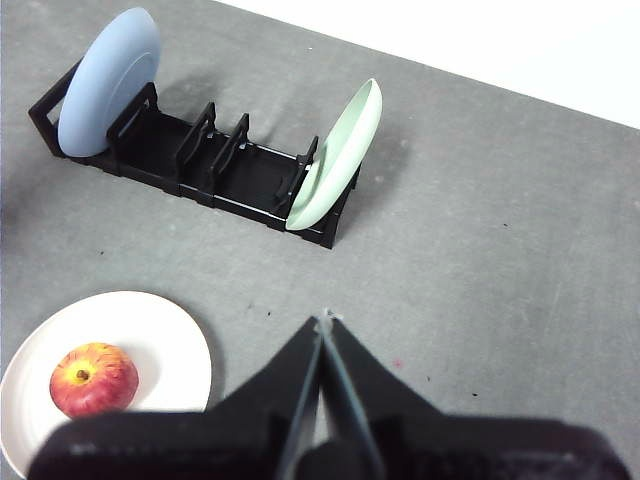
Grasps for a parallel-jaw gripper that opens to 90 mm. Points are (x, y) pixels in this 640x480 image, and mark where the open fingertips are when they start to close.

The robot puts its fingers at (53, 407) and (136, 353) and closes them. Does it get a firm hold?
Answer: Yes

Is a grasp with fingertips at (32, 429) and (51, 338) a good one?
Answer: No

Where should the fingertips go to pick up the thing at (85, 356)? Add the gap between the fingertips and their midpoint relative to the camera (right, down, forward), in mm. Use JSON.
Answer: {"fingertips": [[60, 424], [131, 345]], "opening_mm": 90, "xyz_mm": [-223, 141, 439]}

